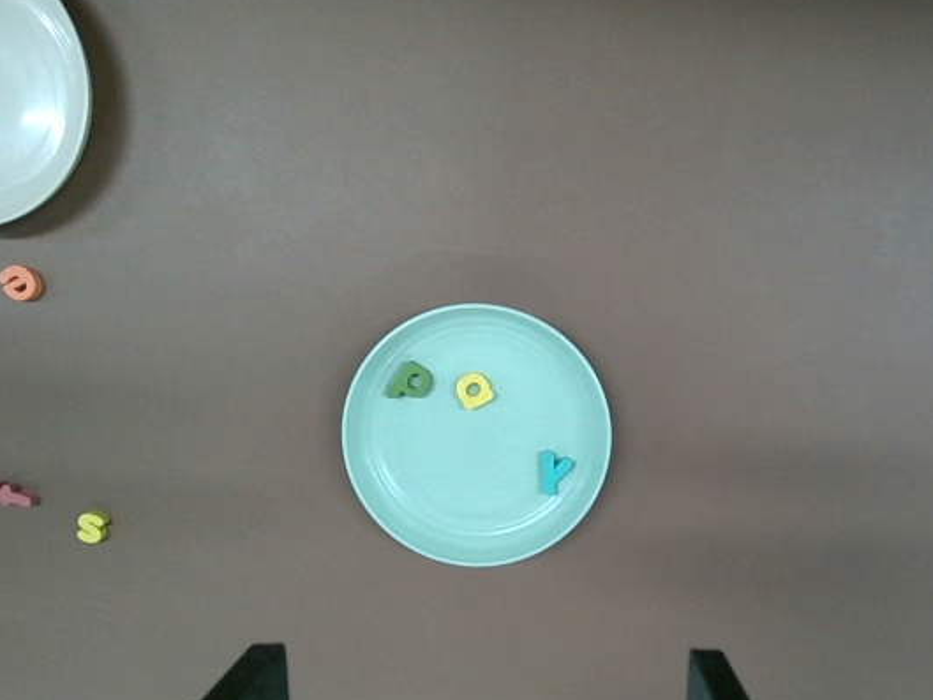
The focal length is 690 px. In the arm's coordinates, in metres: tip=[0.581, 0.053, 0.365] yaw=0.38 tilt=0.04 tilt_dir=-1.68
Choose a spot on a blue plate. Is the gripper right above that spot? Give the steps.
Blue plate: at (473, 482)
Where the gripper would land: (529, 421)
Offset right in the picture ≈ -0.044 m
Offset up in the picture ≈ -0.048 m
Picture right, in the arm's axes = (cos(yaw), sin(yaw)) = (cos(0.38), sin(0.38)) = (0.929, 0.371)
Picture up, in the arm's axes = (-sin(yaw), cos(yaw)) = (-0.371, 0.929)
Move = offset right · picture right + offset up · picture up = -0.044 · (0.929, 0.371) + (-0.048) · (-0.371, 0.929) = (-0.023, -0.061) m
Goal = tip + move = (0.581, 0.053) + (-0.023, -0.061) = (0.558, -0.008) m
Length of the move = √((-0.023)² + (-0.061)²) = 0.065 m
Lined up (within 0.02 m)? 0.065 ≥ 0.02, so no
